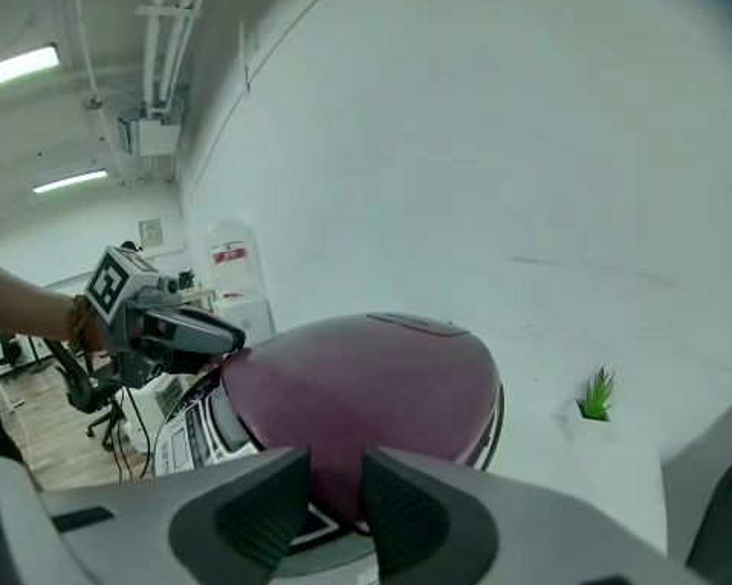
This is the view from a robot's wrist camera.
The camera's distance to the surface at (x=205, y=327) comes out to 0.2 metres.
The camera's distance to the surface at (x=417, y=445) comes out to 0.1 metres.
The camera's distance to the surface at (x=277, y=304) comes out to 1.3 metres.
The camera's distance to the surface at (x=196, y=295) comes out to 2.5 metres.
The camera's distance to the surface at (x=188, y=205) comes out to 3.1 metres.
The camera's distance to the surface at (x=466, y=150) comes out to 0.5 metres.
